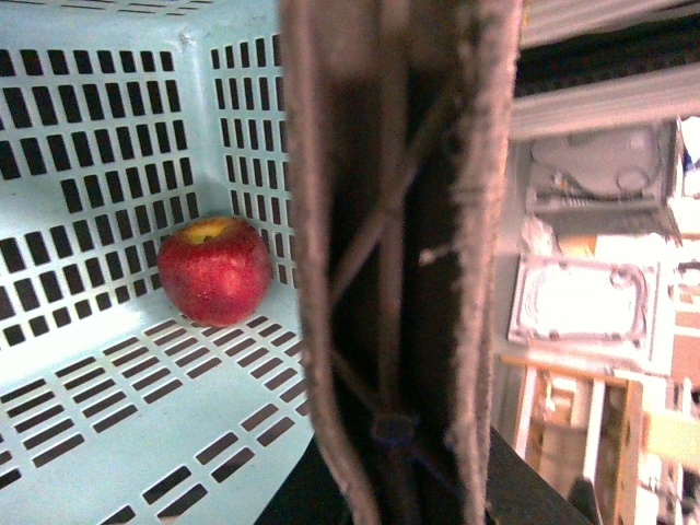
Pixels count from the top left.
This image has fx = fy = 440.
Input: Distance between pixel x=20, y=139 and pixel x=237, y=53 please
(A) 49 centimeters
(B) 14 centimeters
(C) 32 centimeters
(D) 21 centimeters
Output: B
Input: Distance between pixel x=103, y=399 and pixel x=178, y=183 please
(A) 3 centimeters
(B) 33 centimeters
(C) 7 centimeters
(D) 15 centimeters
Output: D
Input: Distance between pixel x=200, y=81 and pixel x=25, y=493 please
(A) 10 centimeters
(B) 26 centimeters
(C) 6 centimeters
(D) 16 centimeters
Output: B
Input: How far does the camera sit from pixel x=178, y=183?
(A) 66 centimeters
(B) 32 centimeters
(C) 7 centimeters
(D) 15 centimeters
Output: B
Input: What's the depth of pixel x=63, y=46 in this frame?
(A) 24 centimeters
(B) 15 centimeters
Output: A
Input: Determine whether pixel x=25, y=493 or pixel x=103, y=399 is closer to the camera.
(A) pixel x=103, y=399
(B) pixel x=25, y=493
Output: B
